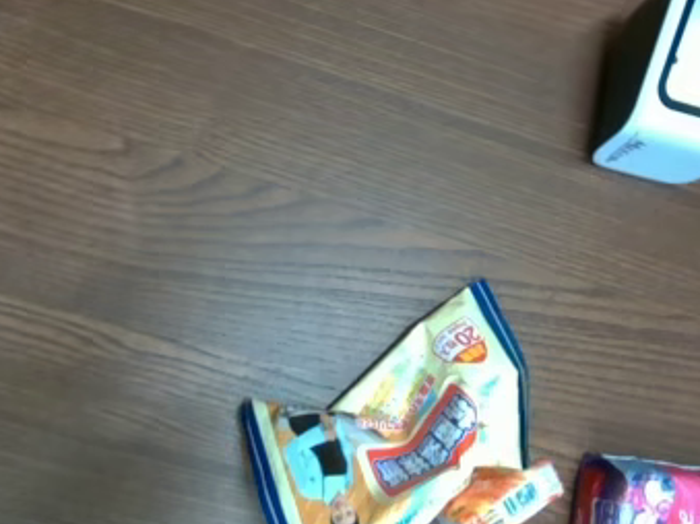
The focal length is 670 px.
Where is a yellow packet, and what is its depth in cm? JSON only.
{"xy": [366, 463], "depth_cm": 42.1}
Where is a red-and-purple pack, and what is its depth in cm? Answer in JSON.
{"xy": [659, 512], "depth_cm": 44.0}
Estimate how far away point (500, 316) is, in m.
0.470
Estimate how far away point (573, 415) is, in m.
0.496
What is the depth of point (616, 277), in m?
0.507
